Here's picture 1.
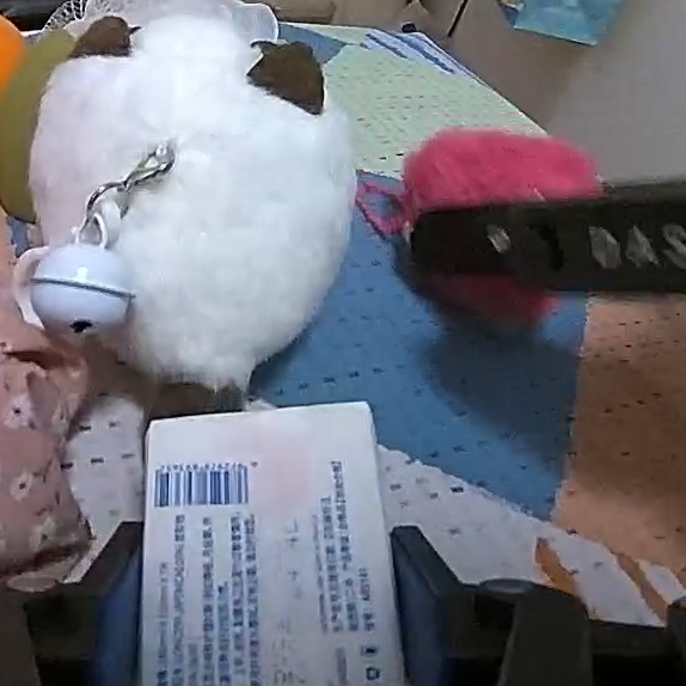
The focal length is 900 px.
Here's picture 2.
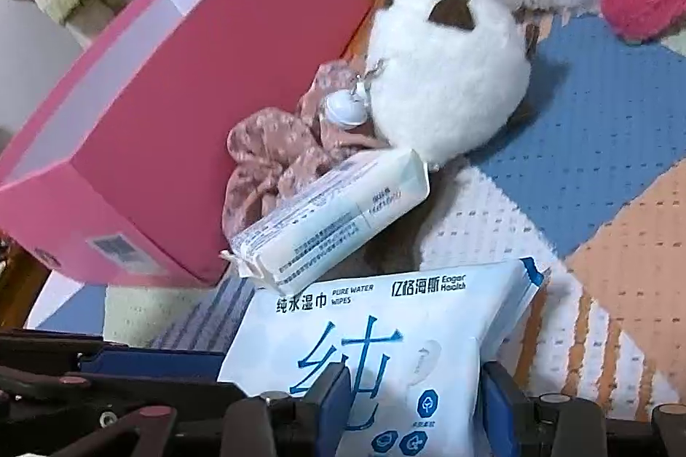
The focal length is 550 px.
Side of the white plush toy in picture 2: right.
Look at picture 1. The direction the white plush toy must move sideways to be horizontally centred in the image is right.
